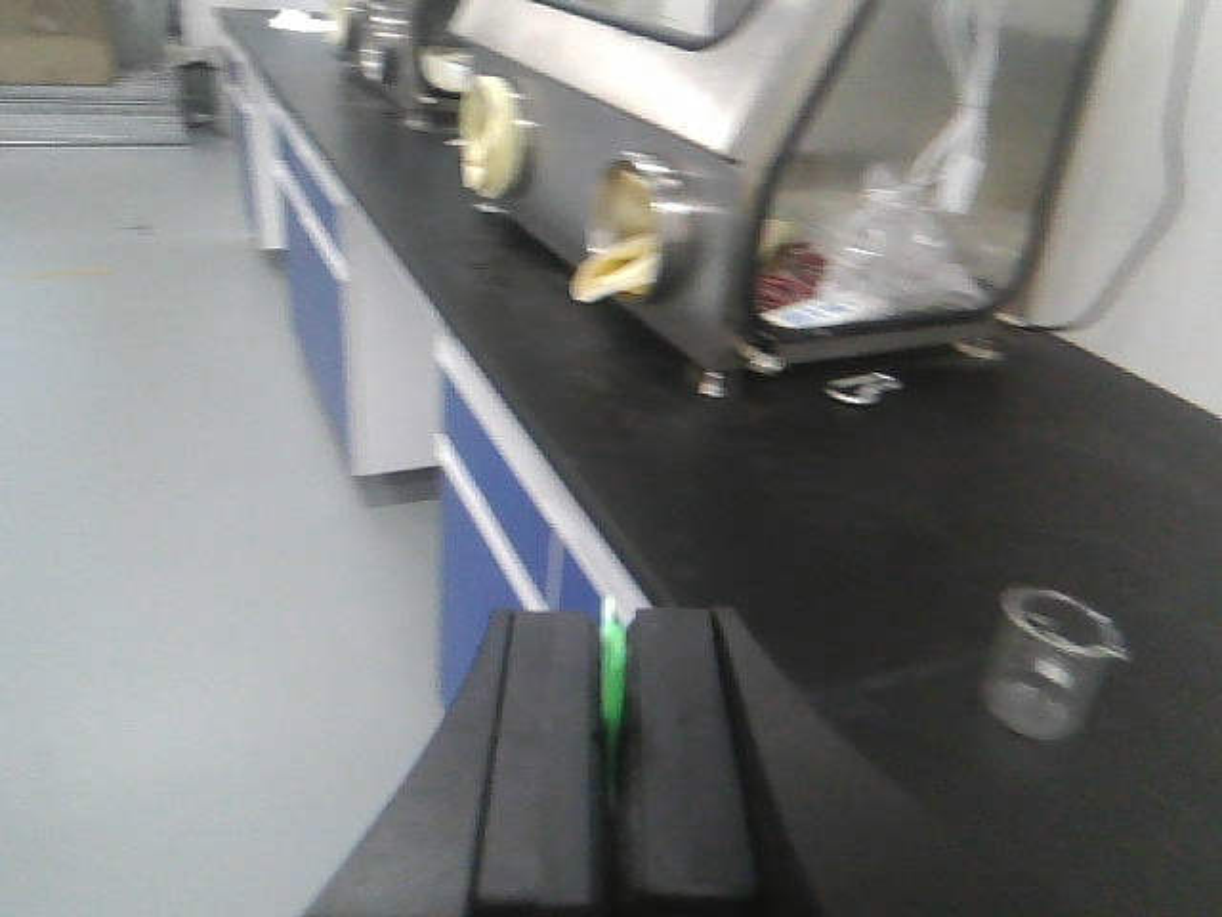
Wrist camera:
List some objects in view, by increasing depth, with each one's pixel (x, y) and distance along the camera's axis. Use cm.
1. clear glass cup: [1051, 656], 54.7 cm
2. stainless steel glovebox: [776, 184], 84.1 cm
3. small metal part: [757, 360], 90.5 cm
4. small metal part: [713, 384], 94.6 cm
5. small metal part: [867, 388], 97.8 cm
6. clear plastic bag: [892, 256], 100.4 cm
7. blue and white cabinet: [516, 537], 100.9 cm
8. small metal part: [982, 348], 109.6 cm
9. blue and white cabinet: [365, 329], 183.2 cm

